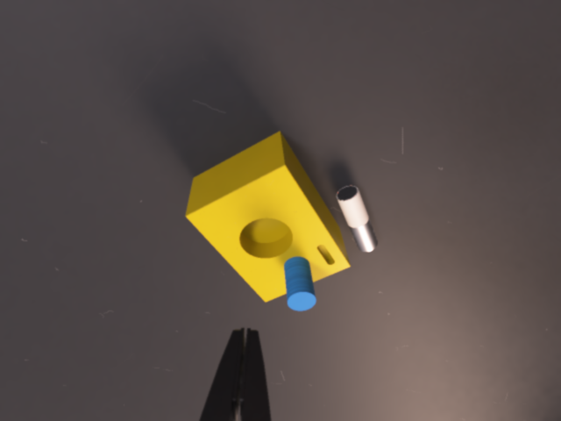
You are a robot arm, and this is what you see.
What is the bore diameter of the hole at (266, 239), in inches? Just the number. 1.7
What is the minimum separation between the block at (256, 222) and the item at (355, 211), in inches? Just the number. 0.4
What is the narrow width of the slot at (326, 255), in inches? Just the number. 0.3
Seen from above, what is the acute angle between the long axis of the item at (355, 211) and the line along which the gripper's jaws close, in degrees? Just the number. 65
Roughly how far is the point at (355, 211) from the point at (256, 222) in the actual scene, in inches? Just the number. 3.6
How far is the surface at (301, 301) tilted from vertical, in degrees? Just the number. 90
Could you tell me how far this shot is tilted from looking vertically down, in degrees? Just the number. 37
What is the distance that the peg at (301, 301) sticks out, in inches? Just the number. 1.6
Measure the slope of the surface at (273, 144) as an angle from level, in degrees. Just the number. 90
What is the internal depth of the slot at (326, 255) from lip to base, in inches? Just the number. 0.3
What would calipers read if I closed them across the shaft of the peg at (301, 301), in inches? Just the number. 0.9
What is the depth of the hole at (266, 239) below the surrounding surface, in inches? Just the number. 0.8
